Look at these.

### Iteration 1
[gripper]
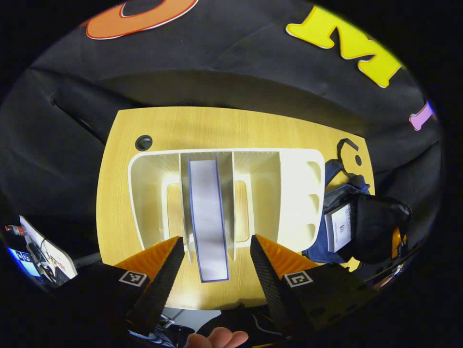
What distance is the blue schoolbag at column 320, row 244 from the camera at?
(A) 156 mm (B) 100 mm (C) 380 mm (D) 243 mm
(C) 380 mm
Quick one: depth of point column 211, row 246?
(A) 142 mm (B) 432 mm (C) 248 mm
(A) 142 mm
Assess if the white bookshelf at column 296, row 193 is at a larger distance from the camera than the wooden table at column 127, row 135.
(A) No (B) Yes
(A) No
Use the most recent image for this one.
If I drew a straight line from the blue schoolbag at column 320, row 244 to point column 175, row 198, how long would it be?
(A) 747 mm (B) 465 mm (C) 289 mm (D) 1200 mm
(B) 465 mm

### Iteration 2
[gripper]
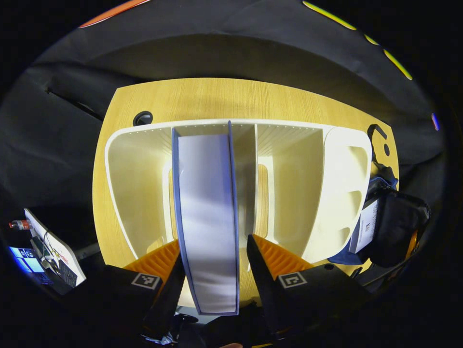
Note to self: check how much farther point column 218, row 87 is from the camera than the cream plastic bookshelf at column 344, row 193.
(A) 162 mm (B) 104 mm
(A) 162 mm
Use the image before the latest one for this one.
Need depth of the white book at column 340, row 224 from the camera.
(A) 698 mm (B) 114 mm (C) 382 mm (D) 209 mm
(C) 382 mm
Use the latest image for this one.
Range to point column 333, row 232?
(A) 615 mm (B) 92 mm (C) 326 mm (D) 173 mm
(D) 173 mm
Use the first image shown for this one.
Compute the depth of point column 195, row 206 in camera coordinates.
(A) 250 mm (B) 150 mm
(B) 150 mm
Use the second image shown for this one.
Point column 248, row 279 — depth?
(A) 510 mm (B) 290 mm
(B) 290 mm
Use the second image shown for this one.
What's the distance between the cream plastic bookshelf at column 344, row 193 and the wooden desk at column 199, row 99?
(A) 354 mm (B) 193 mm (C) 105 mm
(A) 354 mm
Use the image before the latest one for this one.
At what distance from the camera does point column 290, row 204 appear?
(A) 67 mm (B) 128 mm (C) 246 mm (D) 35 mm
(C) 246 mm
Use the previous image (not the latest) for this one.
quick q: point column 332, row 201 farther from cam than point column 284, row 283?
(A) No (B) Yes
(B) Yes
